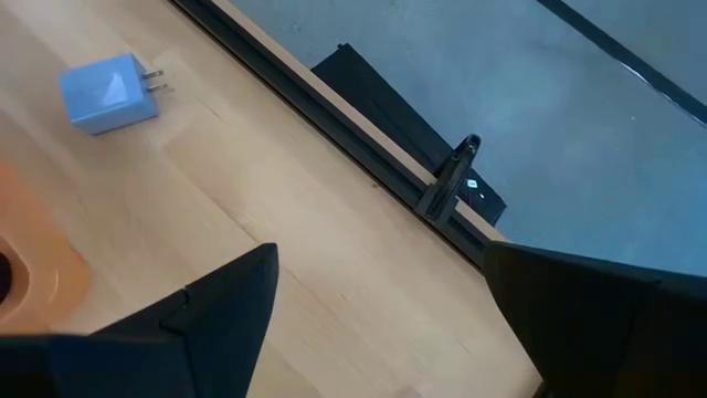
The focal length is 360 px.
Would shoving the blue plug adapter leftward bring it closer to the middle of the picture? no
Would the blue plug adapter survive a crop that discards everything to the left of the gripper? no
